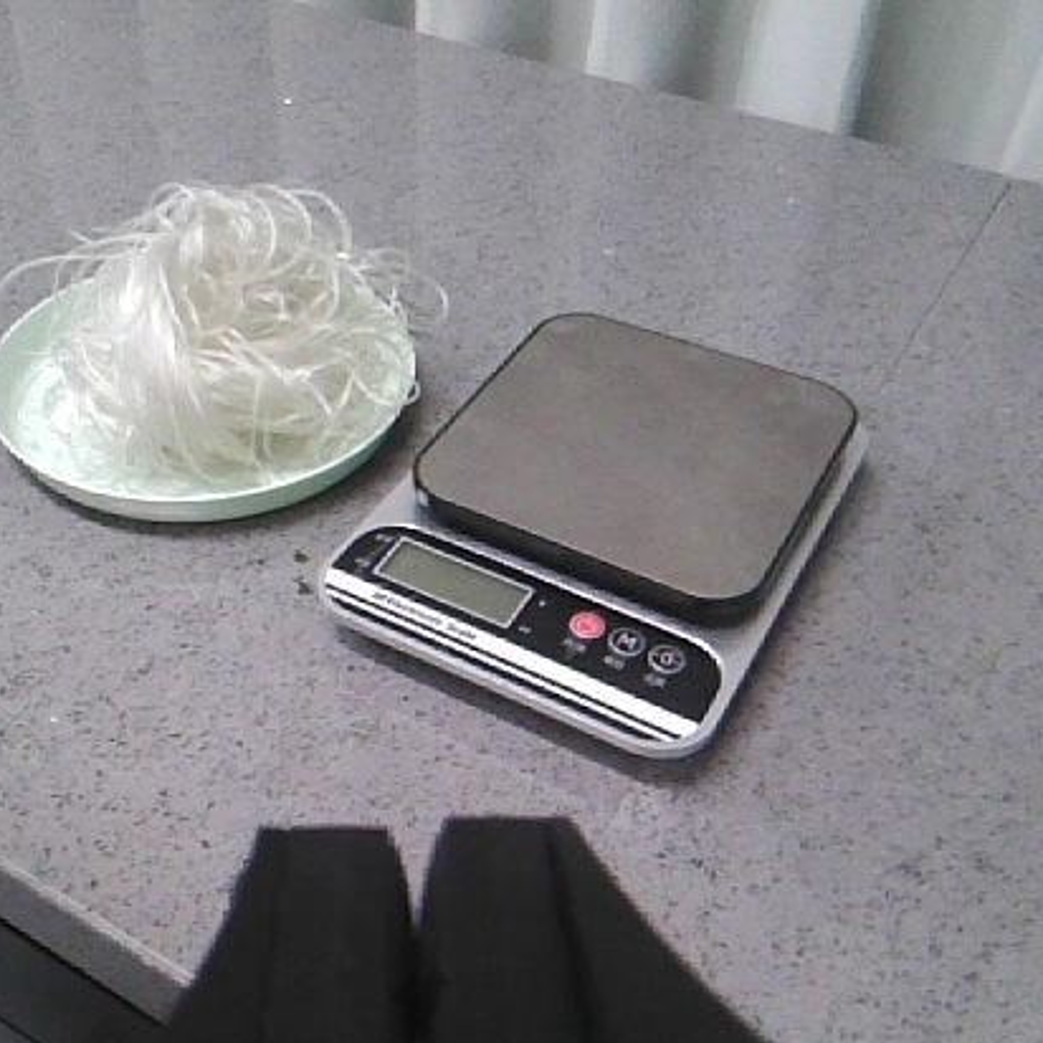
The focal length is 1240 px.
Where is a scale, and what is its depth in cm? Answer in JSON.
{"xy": [593, 545], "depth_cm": 43.4}
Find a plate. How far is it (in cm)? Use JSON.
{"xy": [21, 373], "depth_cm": 54.8}
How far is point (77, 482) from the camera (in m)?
0.490
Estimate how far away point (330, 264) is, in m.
0.534
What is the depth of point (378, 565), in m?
0.446
